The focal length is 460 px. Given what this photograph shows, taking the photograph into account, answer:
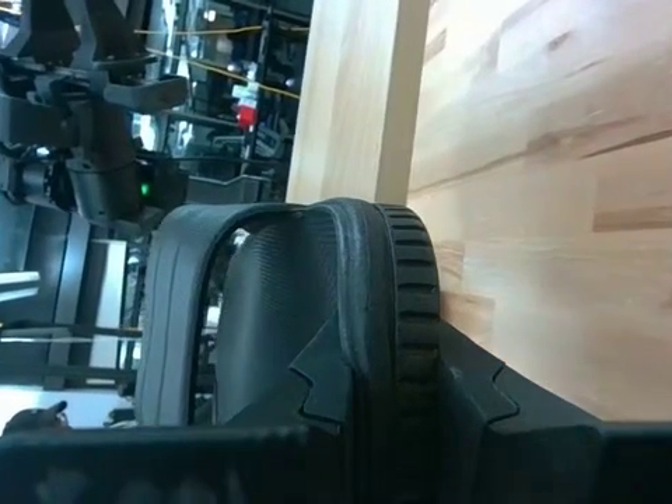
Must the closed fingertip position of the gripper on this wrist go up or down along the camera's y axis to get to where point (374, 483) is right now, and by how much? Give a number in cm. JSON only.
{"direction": "down", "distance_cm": 2.2}

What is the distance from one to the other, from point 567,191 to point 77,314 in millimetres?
5283

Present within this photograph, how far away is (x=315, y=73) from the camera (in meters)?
0.298

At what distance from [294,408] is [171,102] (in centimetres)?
33.2

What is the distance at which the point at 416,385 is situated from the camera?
0.079 metres

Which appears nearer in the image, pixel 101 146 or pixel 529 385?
pixel 529 385

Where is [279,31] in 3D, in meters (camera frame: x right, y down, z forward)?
(-0.576, -2.254, 4.630)

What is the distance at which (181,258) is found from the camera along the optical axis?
5.66 inches

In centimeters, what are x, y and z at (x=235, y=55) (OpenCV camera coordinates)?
(-102.5, -202.4, 467.6)

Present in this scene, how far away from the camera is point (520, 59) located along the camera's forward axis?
1.101ft

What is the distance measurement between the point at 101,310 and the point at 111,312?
0.099 meters

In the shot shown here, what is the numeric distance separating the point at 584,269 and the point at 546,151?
0.088m

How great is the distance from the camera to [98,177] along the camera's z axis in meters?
0.387

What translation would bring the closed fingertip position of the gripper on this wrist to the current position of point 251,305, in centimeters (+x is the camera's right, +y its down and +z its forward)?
(-3.9, -0.1, 2.7)

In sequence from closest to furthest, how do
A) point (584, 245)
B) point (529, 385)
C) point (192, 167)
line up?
point (529, 385) → point (584, 245) → point (192, 167)

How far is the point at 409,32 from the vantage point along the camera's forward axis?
15.8 centimetres

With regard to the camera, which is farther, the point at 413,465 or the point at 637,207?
the point at 637,207

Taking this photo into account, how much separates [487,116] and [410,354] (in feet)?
1.103

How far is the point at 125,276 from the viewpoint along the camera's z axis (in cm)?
486.7

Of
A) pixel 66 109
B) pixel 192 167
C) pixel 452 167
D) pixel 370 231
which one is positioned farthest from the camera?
pixel 192 167

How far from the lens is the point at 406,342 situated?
8.1 cm

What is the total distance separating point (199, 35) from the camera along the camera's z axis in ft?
15.259

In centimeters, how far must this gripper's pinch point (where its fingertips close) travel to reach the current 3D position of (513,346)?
22.1

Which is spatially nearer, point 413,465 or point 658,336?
point 413,465

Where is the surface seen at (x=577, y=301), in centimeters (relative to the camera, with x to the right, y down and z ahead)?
(13.6, 2.8, 25.1)

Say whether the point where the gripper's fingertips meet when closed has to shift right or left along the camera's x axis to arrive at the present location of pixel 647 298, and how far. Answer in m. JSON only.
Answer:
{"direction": "right", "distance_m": 0.134}

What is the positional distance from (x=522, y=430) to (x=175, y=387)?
0.355ft
